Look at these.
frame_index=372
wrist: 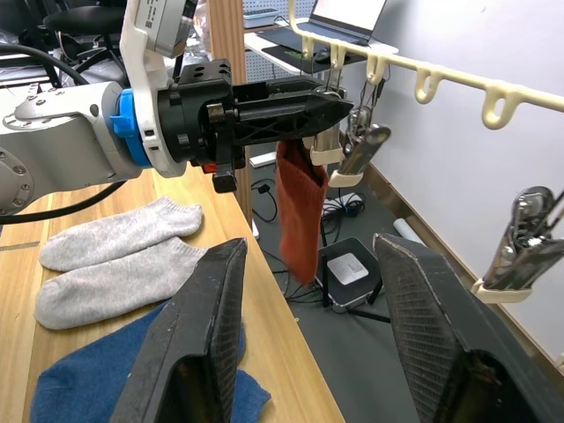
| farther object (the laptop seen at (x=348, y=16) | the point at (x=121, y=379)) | The laptop seen at (x=348, y=16). |
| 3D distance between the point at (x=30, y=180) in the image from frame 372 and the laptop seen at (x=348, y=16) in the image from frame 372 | 122.9 cm. |
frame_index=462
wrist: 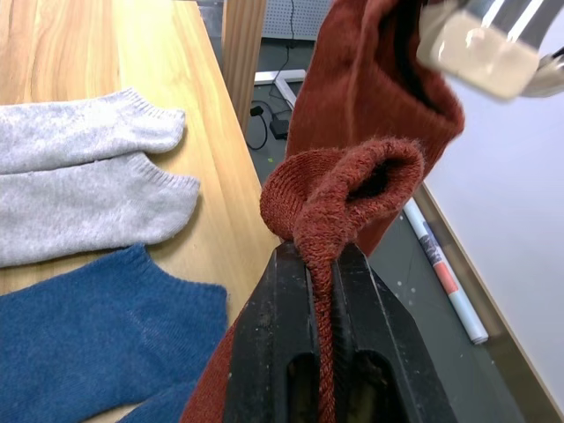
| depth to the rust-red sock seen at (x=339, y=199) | 7.8 cm. |
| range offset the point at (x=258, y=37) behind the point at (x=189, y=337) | 23.6 cm. |
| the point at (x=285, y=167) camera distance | 10.1 cm. |
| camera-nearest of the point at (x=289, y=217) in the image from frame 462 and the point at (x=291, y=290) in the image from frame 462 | The point at (x=291, y=290) in the image from frame 462. |
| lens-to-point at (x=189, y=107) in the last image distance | 34.6 cm. |
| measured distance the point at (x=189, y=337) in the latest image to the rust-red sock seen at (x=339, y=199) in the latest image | 17.0 cm. |
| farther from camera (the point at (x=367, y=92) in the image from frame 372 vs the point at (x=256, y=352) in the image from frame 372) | The point at (x=256, y=352) in the image from frame 372. |
